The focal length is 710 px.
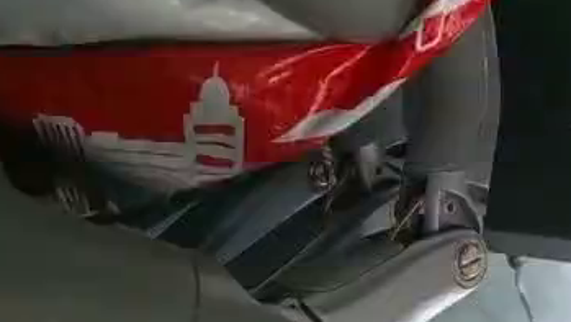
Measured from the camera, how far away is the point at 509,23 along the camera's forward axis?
38.9 cm

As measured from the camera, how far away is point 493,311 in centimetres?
51.0

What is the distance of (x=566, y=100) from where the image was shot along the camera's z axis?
0.341 metres

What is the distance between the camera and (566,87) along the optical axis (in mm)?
345
